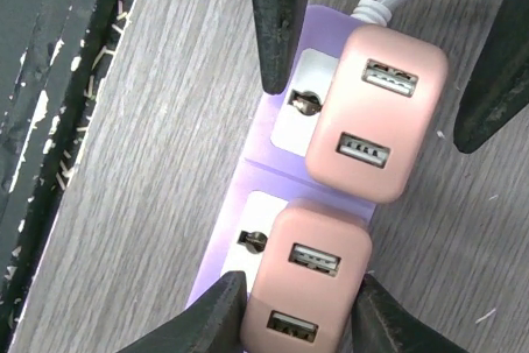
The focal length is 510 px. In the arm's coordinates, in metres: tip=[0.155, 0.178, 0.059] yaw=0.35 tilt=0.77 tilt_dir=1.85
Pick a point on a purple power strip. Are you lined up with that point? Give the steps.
Purple power strip: pixel (269, 171)
Going straight down, the gripper lands at: (296, 285)
Error right in the image ≈ -0.007 m
Error up in the image ≈ 0.033 m
Image right, in the arm's axes = (cos(yaw), sin(yaw)) = (cos(0.35), sin(0.35)) = (0.939, 0.343)
Image up, in the arm's axes = (-sin(yaw), cos(yaw)) = (-0.343, 0.939)
Move = error right × image right + error up × image up = -0.007 × (0.939, 0.343) + 0.033 × (-0.343, 0.939) = (-0.018, 0.029) m
Goal = tip + move = (0.155, 0.178) + (-0.018, 0.029) = (0.137, 0.207) m
Distance to move = √((-0.018)² + 0.029²) = 0.034 m
Lined up (within 0.02 m)? 0.034 ≥ 0.02, so no
